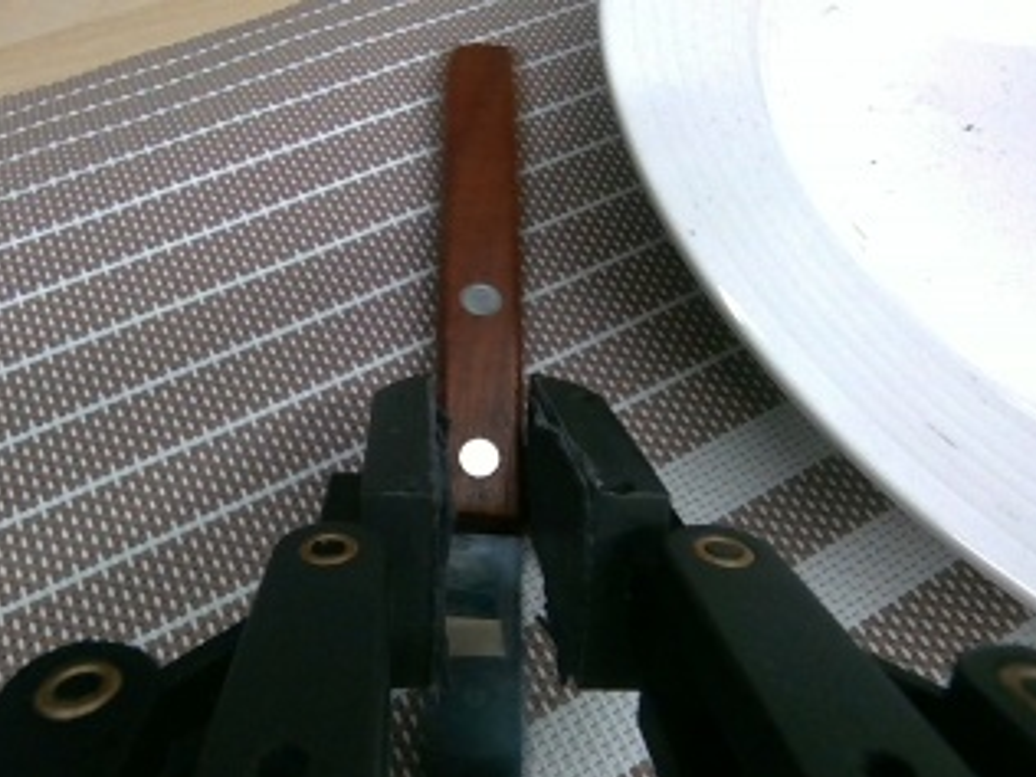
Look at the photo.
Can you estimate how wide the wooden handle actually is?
It measures about 0.5 inches.
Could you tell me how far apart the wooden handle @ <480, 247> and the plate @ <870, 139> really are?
3.4 inches
